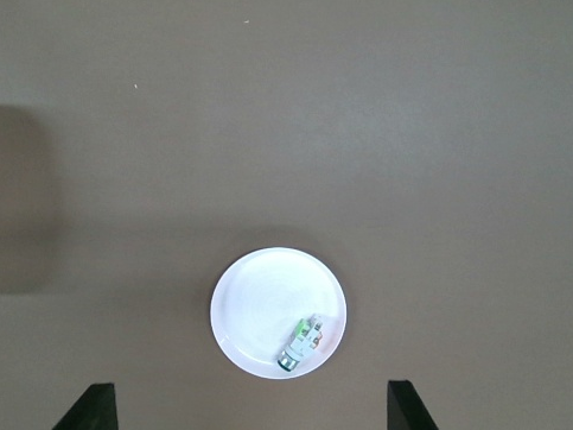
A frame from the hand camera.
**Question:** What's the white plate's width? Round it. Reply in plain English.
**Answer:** The white plate: about 7 in.

